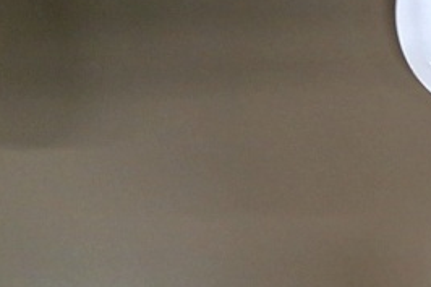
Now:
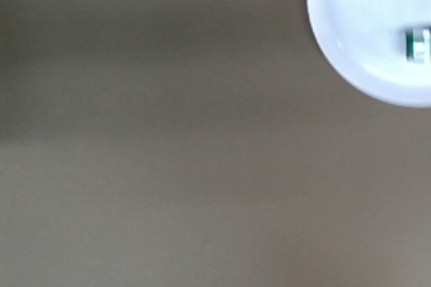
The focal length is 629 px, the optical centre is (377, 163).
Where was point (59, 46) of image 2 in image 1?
[121, 49]
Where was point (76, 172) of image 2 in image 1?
[133, 178]
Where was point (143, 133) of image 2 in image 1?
[206, 141]
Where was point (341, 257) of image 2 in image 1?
[404, 269]
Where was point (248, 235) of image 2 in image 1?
[309, 246]
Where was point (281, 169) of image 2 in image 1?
[349, 181]
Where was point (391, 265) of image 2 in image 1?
out of view
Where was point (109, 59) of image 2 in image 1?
[174, 63]
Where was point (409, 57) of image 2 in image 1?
out of view
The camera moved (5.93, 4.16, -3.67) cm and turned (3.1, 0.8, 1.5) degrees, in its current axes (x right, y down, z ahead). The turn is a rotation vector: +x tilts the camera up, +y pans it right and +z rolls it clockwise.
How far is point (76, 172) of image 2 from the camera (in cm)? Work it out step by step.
Match in image 1: (133, 178)
Lens distortion: small
With the camera's turn undone = (133, 178) rotated by (-3.1, -0.8, -1.5) degrees = (123, 219)
Shift in x = 123 − 76 = 47 px
Pixels from centre = 123 − 377 = -254 px
Depth = (focal length × move right − pixels from centre × move ahead) ÷ shift = (629 × 5.93 − (-254) × (-3.67)) ÷ 47 = (3729.97 − 932.18) ÷ 47 = 2797.79 ÷ 47 = 59.5 cm
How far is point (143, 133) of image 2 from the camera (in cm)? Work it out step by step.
Match in image 1: (206, 141)
Lens distortion: small
With the camera's turn undone = (206, 141) rotated by (-3.1, -0.8, -1.5) degrees = (196, 180)
Shift in x = 196 − 143 = 53 px
Pixels from centre = 196 − 377 = -181 px
Depth = (focal length × move right − pixels from centre × move ahead) ÷ shift = (629 × 5.93 − (-181) × (-3.67)) ÷ 53 = (3729.97 − 664.27) ÷ 53 = 3065.7 ÷ 53 = 57.8 cm
